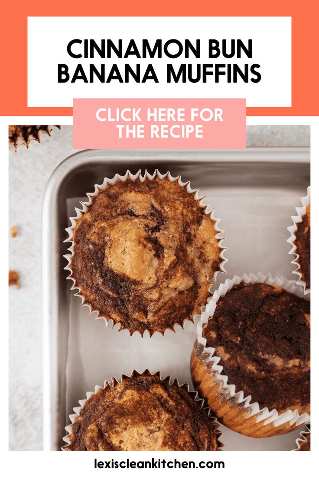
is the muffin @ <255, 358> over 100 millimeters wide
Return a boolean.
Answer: false
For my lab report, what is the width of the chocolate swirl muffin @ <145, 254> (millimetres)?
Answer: 68
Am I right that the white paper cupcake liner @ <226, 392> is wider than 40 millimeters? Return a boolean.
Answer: true
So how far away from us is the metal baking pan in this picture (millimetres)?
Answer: 298
